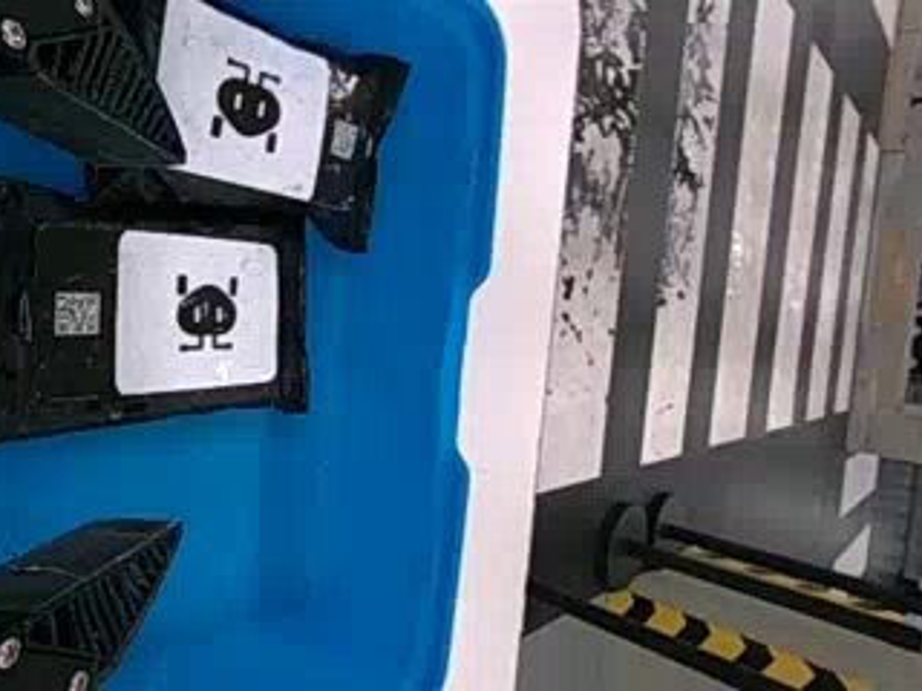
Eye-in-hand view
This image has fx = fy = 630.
**Question:** How wide must the gripper open to fit around the white label at (194, 280)?
**Answer:** 6.4 centimeters

**Question:** Checking: how far is the black packet at (122, 321) from my camera right now?
**Answer:** 21.8 centimeters

